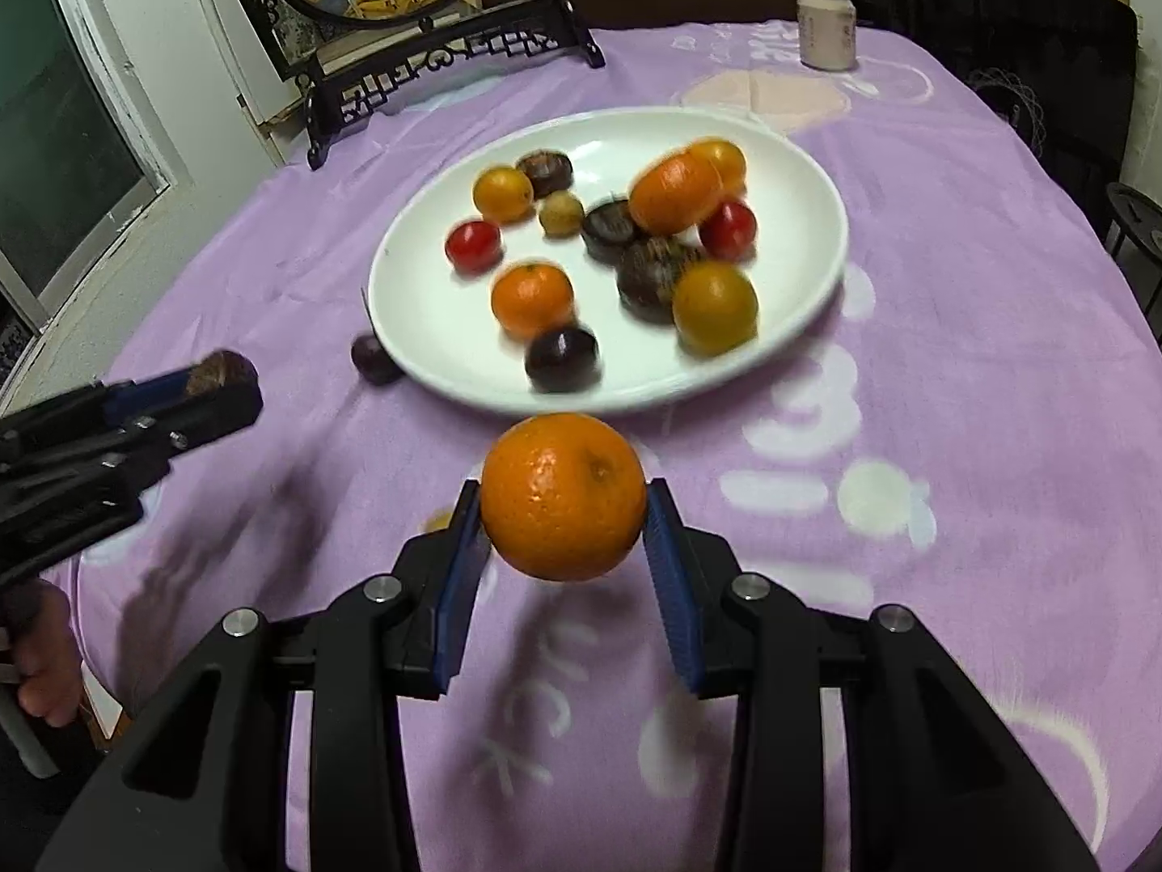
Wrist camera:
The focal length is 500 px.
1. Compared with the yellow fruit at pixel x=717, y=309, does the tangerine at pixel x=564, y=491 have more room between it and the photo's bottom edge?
no
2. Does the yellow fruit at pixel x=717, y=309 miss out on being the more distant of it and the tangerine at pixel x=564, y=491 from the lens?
no
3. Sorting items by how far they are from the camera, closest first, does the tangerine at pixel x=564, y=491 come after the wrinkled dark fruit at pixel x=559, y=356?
no
